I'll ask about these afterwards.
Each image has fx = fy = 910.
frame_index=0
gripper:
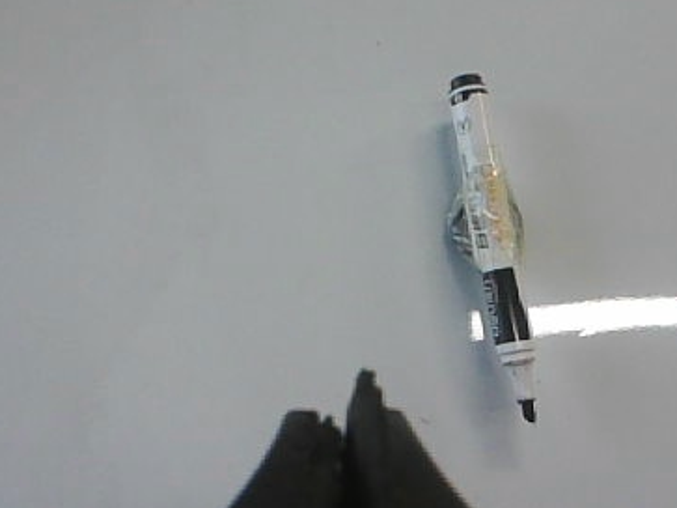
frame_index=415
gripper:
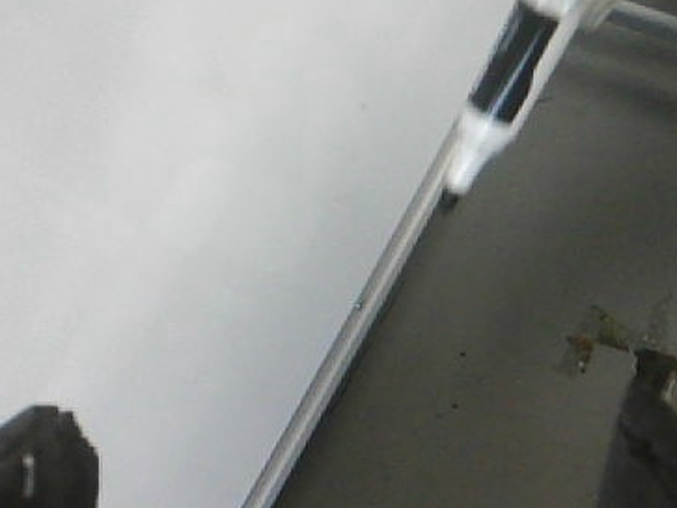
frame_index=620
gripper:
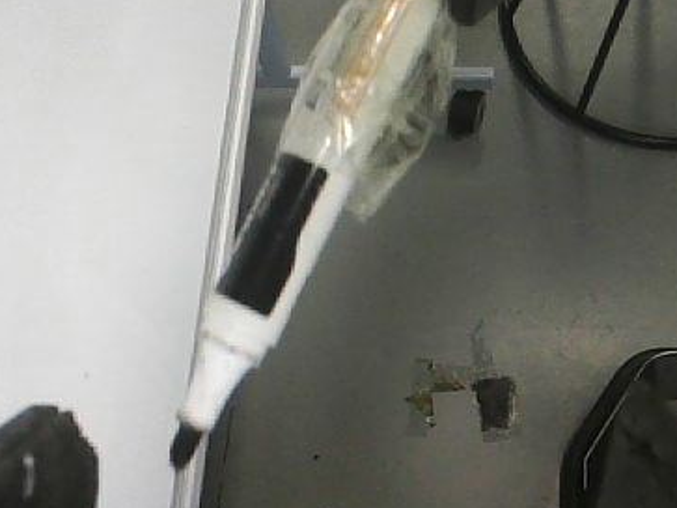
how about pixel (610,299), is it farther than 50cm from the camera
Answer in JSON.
{"estimate": true}
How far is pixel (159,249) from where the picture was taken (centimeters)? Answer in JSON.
{"estimate_cm": 48.1}
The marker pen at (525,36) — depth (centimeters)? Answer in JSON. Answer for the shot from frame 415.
{"estimate_cm": 19.1}
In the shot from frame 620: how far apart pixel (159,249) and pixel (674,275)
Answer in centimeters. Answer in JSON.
{"estimate_cm": 82.7}
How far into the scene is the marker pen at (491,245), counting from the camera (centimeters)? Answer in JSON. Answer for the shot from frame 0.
{"estimate_cm": 34.7}
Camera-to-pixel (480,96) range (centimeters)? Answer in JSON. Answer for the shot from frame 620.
{"estimate_cm": 119.3}
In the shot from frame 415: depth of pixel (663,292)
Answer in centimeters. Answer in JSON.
{"estimate_cm": 112.3}
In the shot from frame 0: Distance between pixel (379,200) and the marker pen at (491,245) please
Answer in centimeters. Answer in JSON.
{"estimate_cm": 5.3}
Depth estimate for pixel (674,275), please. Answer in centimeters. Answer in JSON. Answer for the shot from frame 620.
{"estimate_cm": 113.1}
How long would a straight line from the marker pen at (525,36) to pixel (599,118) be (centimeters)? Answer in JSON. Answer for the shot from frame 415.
{"estimate_cm": 108.3}
